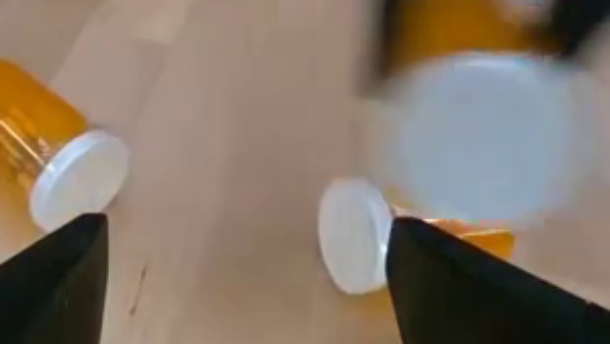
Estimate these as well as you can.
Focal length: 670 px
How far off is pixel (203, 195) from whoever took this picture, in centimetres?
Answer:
roughly 29.3 centimetres
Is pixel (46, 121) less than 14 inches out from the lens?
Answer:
yes
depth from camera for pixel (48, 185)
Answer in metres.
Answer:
roughly 0.234 metres
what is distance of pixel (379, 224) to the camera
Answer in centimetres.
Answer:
roughly 25.5 centimetres
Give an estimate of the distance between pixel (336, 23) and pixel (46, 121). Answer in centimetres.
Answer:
roughly 20.2 centimetres
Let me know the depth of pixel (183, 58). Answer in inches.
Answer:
roughly 13.5 inches
